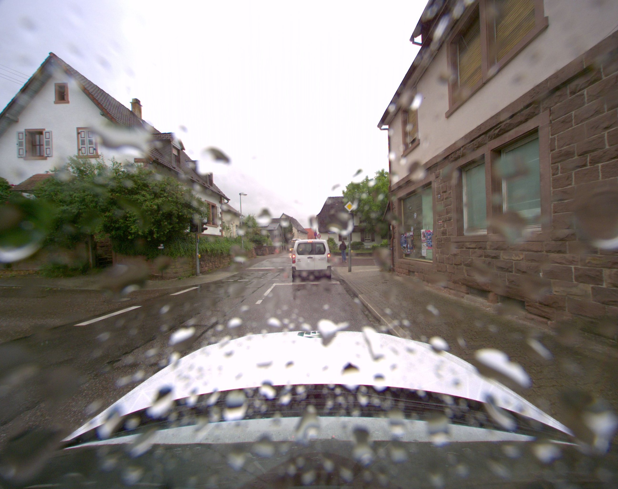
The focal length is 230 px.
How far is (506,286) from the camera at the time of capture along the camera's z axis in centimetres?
423

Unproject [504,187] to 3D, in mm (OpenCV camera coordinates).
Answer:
(3773, -1090, 4567)

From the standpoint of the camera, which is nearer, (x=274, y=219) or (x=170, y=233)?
(x=170, y=233)

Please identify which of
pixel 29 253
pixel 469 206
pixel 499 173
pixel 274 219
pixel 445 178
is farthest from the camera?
pixel 274 219

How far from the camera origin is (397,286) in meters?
7.26

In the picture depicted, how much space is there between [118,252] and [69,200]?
3.04m

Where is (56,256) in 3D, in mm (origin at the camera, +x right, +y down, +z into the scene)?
(-12232, 639, 11021)

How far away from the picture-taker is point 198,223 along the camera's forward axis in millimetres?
12517

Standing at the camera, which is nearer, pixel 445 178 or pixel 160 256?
pixel 445 178

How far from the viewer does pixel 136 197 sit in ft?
31.7

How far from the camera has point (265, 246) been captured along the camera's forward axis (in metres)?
35.6

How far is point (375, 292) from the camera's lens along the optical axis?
658 centimetres

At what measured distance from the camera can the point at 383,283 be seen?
26.3 ft

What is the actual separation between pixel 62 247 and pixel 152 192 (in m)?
5.46

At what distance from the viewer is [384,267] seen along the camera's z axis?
11541 millimetres

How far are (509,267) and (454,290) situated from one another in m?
1.78

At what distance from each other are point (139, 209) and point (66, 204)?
2.78 m

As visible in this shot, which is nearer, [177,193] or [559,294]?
[559,294]

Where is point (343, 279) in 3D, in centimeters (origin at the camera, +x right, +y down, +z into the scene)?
(128, 150, 974)

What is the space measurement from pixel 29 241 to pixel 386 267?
16594 millimetres

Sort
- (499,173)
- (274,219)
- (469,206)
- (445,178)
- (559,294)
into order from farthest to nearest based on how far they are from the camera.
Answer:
(274,219)
(445,178)
(469,206)
(499,173)
(559,294)

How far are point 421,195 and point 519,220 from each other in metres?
3.77

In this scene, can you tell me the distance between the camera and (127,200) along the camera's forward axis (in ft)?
31.6
